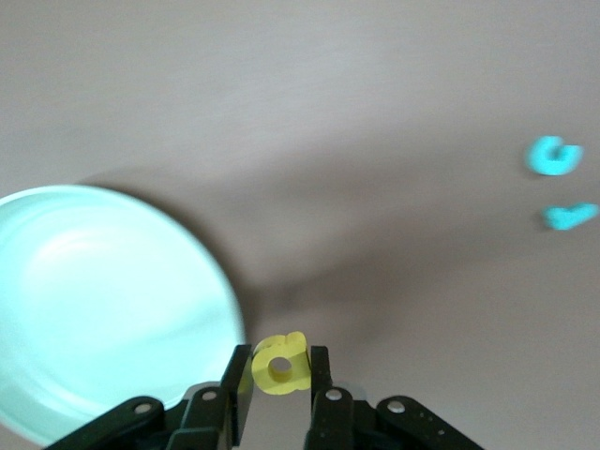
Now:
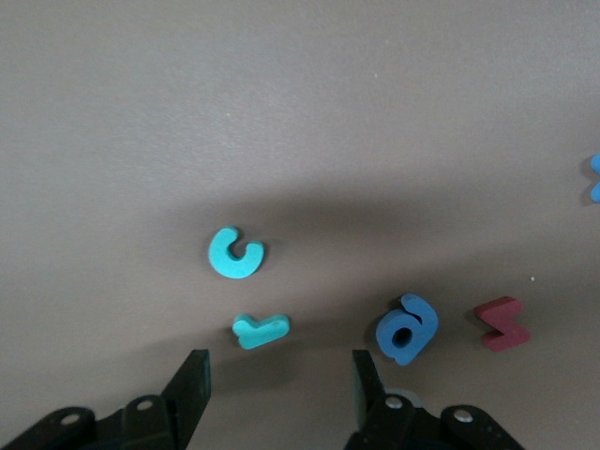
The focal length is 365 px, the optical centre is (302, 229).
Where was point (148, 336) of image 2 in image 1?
[480, 230]
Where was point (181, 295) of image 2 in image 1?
[506, 195]
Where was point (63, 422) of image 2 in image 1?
on the gripper
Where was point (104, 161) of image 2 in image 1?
[450, 96]
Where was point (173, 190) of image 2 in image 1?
[503, 111]
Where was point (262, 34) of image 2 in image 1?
out of view
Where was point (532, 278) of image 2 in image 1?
out of view
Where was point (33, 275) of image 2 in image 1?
[395, 193]
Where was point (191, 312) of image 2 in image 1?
[514, 207]
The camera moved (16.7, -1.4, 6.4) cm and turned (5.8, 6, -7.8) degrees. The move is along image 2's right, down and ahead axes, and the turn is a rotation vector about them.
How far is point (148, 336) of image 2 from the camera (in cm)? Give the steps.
In image 1: (480, 230)
Lens distortion: small
Corrected for the turn = (480, 230) rotated by (-5.8, -6, 7.8) degrees = (432, 287)
Shift in x = 432 - 148 = 284 px
Pixels from centre = 432 - 302 = 130 px
Depth = (focal length * move right - pixels from centre * move ahead) / shift = (365 * 16.7 - 130 * 6.4) / 284 = (6095.5 - 832) / 284 = 5263.5 / 284 = 18.5 cm
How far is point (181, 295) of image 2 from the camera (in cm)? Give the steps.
In image 1: (506, 195)
Lens distortion: small
Corrected for the turn = (506, 195) rotated by (-5.8, -6, 7.8) degrees = (459, 257)
Shift in x = 459 - 181 = 278 px
Pixels from centre = 459 - 302 = 157 px
Depth = (focal length * move right - pixels from centre * move ahead) / shift = (365 * 16.7 - 157 * 6.4) / 278 = (6095.5 - 1004.8) / 278 = 5090.7 / 278 = 18.3 cm
